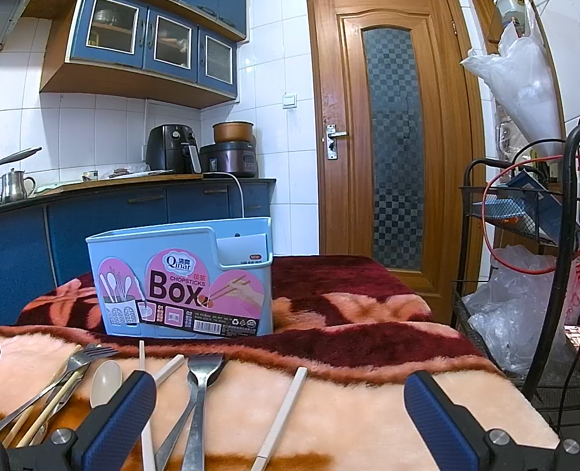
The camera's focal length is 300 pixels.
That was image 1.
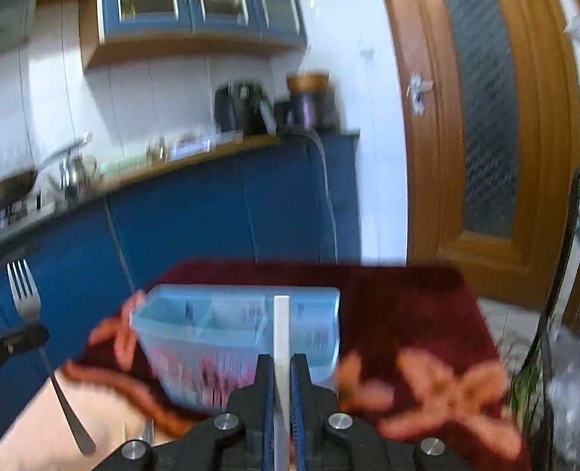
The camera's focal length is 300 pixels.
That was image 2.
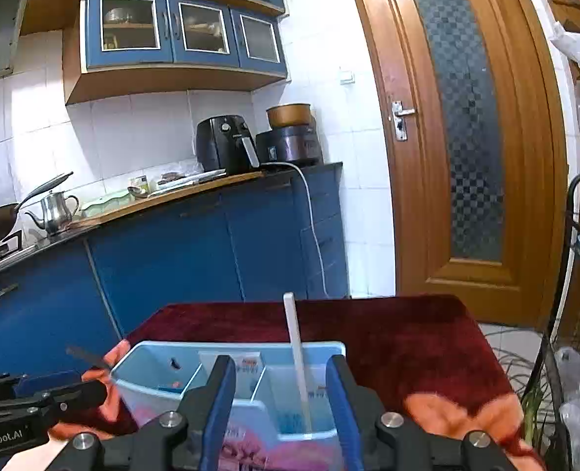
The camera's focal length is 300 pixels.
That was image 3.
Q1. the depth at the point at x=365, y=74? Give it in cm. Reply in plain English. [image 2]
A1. Roughly 133.8 cm.

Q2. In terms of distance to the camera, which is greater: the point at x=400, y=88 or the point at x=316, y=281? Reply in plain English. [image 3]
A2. That would be the point at x=316, y=281.

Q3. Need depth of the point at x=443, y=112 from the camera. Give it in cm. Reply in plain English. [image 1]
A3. 124.8 cm or so.

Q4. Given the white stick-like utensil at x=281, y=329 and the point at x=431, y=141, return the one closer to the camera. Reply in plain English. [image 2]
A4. Going with the white stick-like utensil at x=281, y=329.

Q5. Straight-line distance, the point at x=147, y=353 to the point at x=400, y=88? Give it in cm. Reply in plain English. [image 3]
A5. About 133.5 cm.

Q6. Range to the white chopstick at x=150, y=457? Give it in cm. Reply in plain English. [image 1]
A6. About 11.6 cm.

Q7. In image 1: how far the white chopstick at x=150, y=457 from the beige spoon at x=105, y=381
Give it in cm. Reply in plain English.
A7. About 8.5 cm, straight-line.

